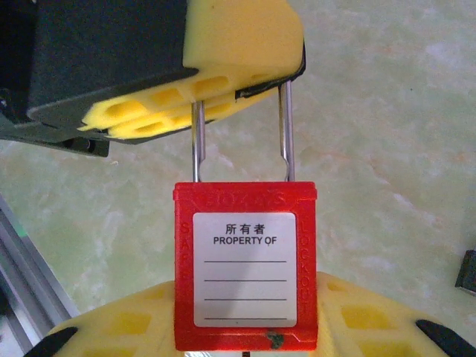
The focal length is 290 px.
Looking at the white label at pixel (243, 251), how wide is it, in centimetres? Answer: The physical width of the white label at pixel (243, 251) comes out to 2.6 centimetres.
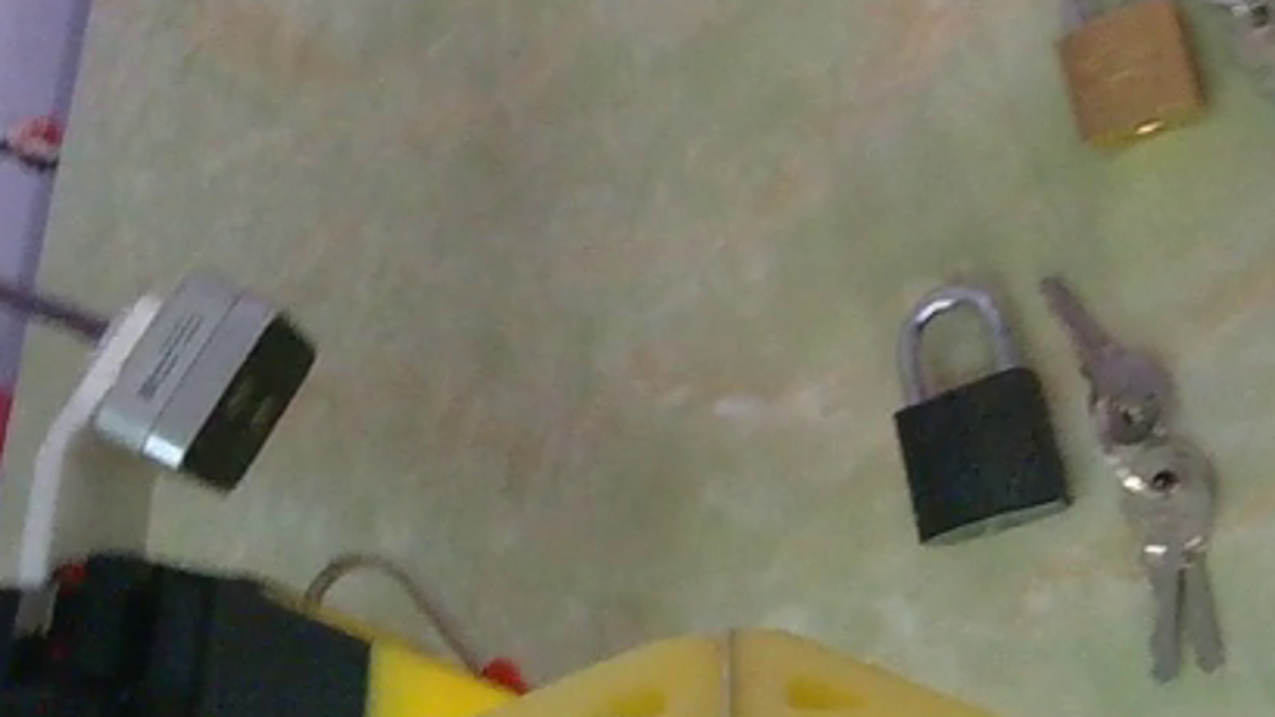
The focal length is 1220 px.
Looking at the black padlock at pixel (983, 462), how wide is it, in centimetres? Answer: The physical width of the black padlock at pixel (983, 462) comes out to 3.1 centimetres.
